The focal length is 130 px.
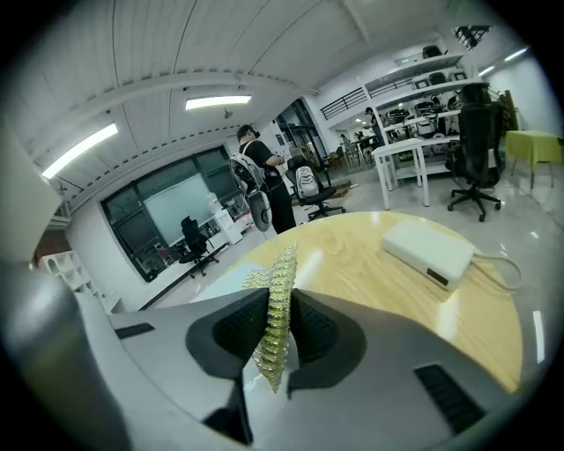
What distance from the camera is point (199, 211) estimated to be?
3.40 meters

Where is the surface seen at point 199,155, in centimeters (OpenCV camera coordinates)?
(-238.2, -203.5, 334.1)

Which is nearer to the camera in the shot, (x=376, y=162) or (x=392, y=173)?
(x=376, y=162)

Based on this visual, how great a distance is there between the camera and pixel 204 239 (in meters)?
2.89

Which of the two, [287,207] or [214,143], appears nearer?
[287,207]

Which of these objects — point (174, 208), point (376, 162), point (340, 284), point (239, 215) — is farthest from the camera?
point (239, 215)

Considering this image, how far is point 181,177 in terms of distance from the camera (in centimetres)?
307.1

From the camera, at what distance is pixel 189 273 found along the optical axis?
2.71 metres

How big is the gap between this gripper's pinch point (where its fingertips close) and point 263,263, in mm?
291

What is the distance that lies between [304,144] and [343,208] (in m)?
4.84

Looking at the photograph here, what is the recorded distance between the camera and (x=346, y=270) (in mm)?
229

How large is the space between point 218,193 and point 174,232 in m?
1.64

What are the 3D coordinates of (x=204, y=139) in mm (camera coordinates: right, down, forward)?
(-2107, -2344, 3035)

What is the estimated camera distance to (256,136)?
4.861 feet

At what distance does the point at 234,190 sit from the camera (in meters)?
4.04

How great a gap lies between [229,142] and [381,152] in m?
3.94

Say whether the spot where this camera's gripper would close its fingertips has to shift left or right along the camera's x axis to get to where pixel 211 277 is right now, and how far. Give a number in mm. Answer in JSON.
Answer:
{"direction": "left", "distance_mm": 1263}

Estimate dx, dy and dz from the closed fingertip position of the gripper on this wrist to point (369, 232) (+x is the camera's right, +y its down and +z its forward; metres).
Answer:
(0.214, -0.032, 0.169)

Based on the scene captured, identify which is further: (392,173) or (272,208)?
(392,173)

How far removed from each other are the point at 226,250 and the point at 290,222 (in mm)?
2228

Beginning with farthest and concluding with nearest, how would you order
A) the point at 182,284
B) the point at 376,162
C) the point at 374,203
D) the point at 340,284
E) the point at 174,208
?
the point at 174,208 > the point at 182,284 > the point at 374,203 > the point at 376,162 > the point at 340,284

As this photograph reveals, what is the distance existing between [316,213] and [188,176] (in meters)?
3.54

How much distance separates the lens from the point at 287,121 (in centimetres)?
528.9

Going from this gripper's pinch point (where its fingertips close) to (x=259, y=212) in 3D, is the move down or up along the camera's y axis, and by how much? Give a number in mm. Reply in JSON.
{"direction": "up", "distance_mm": 185}

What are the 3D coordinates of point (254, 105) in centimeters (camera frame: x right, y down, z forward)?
(-68.2, -313.5, 278.9)

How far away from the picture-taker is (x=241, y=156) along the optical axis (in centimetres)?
127.0

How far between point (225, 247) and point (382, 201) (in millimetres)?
3552
